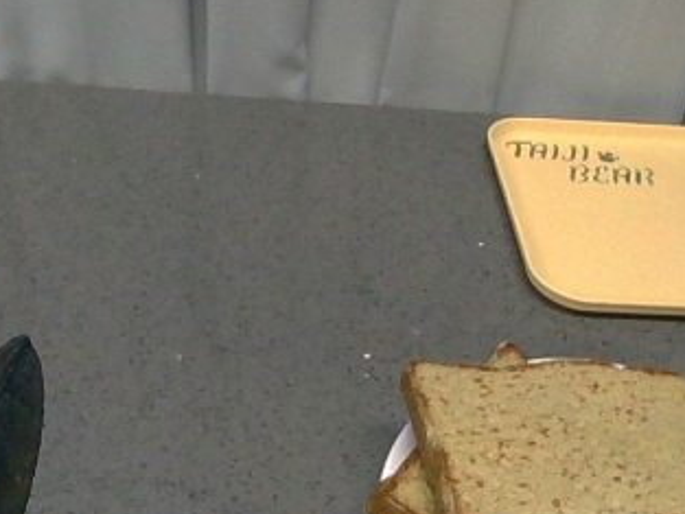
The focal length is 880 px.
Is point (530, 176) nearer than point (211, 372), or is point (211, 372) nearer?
point (211, 372)

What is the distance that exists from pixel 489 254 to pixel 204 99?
29.3 cm

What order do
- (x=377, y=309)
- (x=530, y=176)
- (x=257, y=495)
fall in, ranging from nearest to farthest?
(x=257, y=495), (x=377, y=309), (x=530, y=176)

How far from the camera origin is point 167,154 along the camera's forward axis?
0.65 m

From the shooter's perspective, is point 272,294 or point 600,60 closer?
point 272,294

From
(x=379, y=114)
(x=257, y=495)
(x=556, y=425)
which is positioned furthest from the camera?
(x=379, y=114)

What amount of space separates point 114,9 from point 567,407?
0.49 m

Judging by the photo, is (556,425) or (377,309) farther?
(377,309)

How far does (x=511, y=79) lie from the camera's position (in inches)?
28.33

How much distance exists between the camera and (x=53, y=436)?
0.42 m

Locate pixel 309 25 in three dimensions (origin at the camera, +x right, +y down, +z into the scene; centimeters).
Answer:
(-2.7, -18.8, 69.9)

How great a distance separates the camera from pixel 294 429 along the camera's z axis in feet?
1.44

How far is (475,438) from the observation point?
0.36 m

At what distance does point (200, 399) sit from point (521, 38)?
1.355 ft

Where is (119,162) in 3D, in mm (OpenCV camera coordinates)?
(-164, -69, 637)

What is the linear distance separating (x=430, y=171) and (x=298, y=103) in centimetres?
14.4

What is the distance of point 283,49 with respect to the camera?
2.313 feet

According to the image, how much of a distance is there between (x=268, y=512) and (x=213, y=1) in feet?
1.39

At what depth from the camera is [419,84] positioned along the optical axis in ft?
2.37

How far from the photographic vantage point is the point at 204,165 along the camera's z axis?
643 mm

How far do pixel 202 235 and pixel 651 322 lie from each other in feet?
0.94

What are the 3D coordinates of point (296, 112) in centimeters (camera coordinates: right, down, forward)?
(-3.8, -12.1, 72.3)

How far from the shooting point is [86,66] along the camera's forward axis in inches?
28.35
